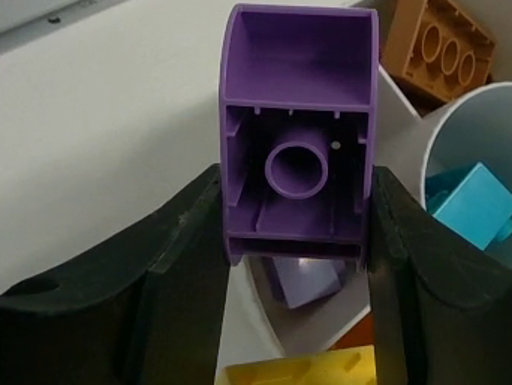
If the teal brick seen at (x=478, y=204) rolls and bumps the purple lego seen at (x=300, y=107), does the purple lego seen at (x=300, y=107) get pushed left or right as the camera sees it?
left
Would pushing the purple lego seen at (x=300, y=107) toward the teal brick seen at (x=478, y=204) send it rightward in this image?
yes
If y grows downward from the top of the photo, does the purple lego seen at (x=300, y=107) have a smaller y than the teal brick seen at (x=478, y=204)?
yes
